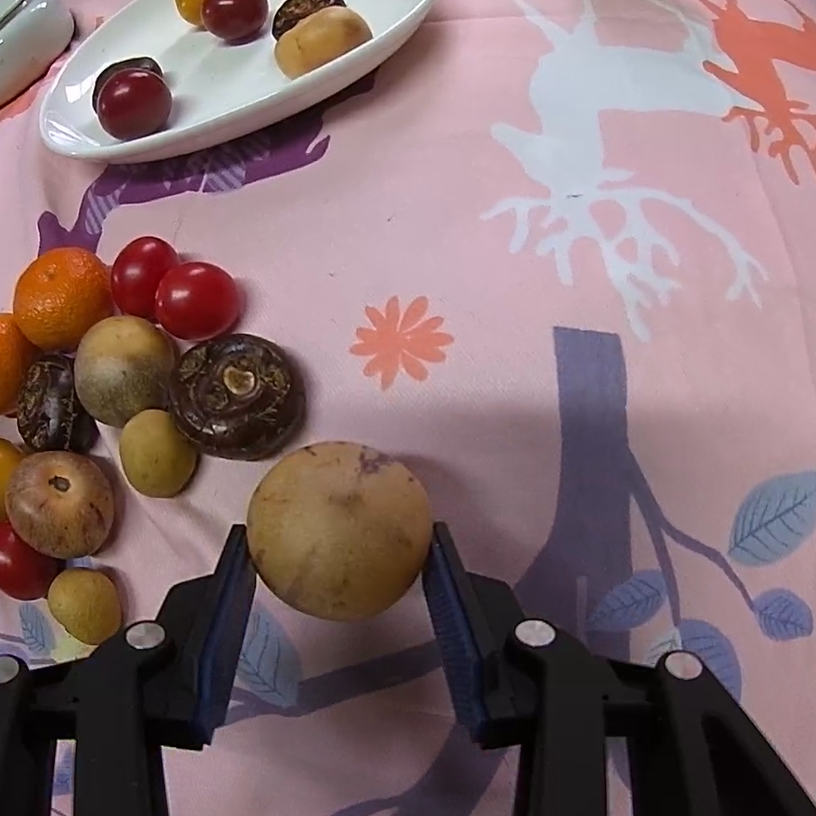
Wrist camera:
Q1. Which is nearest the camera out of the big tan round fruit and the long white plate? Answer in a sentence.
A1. The big tan round fruit is in front.

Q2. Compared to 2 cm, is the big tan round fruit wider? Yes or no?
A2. yes

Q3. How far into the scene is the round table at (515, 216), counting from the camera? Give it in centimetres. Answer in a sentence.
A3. It's about 17.2 cm away.

